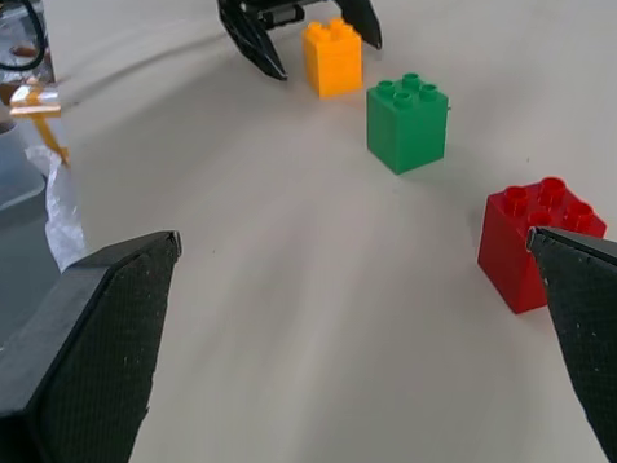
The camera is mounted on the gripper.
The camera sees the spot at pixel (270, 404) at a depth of 7.4 inches.
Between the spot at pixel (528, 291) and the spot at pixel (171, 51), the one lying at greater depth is the spot at pixel (171, 51).
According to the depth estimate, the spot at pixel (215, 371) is 7.9 inches from the camera.
